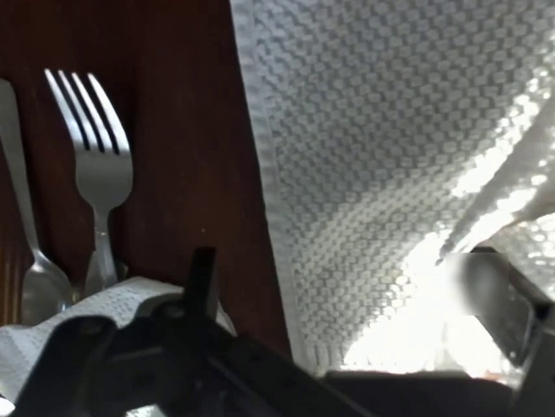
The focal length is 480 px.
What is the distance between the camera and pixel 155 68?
0.614ft

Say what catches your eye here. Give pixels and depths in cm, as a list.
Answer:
- fork (105, 175): 21.1 cm

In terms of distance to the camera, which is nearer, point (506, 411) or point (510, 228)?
point (506, 411)

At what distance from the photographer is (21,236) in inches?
9.45

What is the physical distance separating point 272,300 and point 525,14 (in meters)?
0.15

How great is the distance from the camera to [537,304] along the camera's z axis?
0.13 metres

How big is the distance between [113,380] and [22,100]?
0.15 m

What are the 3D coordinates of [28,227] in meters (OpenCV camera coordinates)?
(-0.124, 0.009, 0.231)

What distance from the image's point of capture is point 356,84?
0.17 m

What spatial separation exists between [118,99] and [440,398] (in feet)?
0.54

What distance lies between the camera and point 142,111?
0.20 metres

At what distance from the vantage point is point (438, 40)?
162 mm

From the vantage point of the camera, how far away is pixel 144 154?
20.5 cm

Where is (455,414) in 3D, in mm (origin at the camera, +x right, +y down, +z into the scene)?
(32, 37, 87)

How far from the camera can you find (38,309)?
0.811ft

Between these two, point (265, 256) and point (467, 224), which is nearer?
point (467, 224)

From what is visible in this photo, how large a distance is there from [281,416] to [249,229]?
136mm

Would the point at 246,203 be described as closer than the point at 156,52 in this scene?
No
